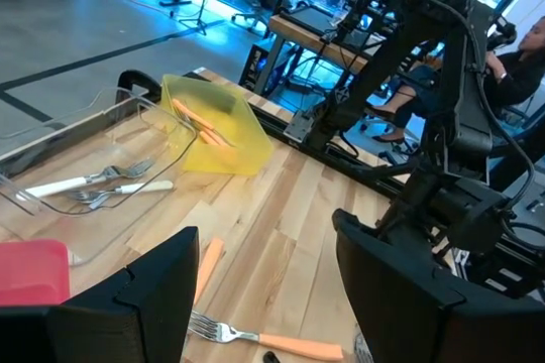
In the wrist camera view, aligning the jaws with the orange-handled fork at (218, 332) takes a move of 3.5 cm left and 24.0 cm down.
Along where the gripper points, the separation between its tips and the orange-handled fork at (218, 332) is 20.5 cm.
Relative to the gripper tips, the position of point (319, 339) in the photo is lower.
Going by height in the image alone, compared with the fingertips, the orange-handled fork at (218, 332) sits lower.
